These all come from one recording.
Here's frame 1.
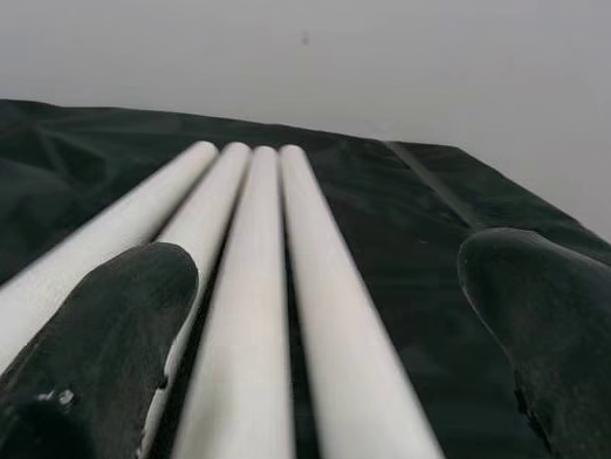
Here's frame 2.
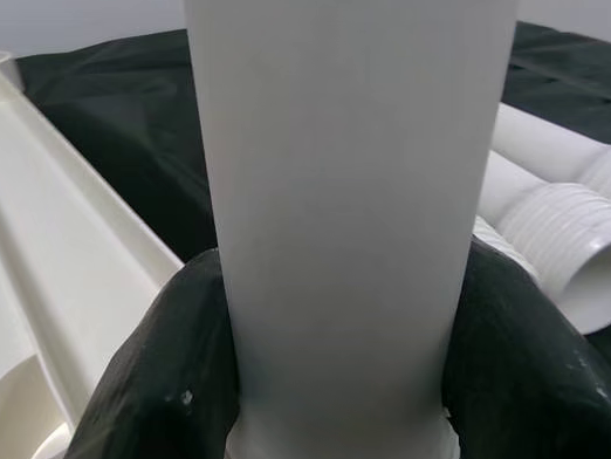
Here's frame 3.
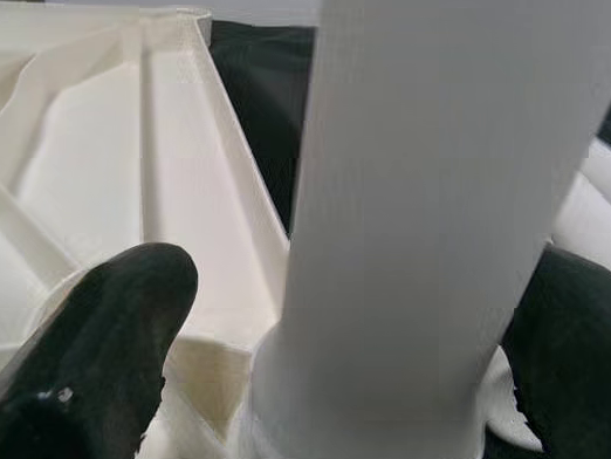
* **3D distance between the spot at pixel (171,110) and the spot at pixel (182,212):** 12.0 cm
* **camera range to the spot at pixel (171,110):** 29.4 cm
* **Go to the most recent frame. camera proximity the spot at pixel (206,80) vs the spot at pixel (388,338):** the spot at pixel (388,338)
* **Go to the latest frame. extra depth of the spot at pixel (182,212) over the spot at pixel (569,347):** 12.9 cm
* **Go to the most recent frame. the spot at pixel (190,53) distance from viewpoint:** 41.2 cm
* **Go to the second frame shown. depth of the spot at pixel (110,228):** 21.1 cm
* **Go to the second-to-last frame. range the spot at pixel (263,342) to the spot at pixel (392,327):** 1.8 cm
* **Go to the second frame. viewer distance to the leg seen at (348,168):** 5.3 cm
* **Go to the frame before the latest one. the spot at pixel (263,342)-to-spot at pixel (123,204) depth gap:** 14.9 cm
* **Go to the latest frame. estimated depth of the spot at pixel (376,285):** 6.1 cm
